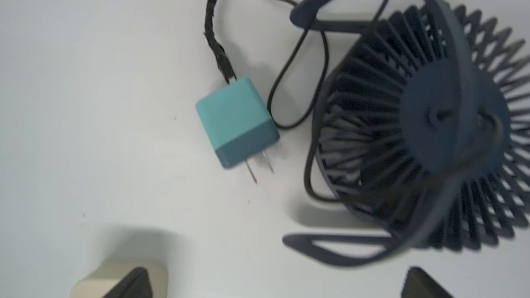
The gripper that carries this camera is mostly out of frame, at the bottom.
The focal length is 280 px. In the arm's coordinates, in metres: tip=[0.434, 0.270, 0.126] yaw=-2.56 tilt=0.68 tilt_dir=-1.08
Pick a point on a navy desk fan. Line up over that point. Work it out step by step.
Navy desk fan: pixel (438, 134)
Where the gripper would land: (265, 232)
Error right in the picture ≈ 0.086 m
Error up in the picture ≈ 0.055 m
Picture right, in the arm's axes = (cos(yaw), sin(yaw)) = (cos(-2.56), sin(-2.56)) = (-0.836, -0.549)
Picture up, in the arm's axes = (-sin(yaw), cos(yaw)) = (0.549, -0.836)
Move = error right × picture right + error up × picture up = 0.086 × (-0.836, -0.549) + 0.055 × (0.549, -0.836) = (-0.042, -0.093) m
New position = tip + move = (0.434, 0.270) + (-0.042, -0.093) = (0.392, 0.177) m
Distance to move = √((-0.042)² + (-0.093)²) = 0.102 m
Already lined up (within 0.02 m)? 0.102 ≥ 0.02, so no
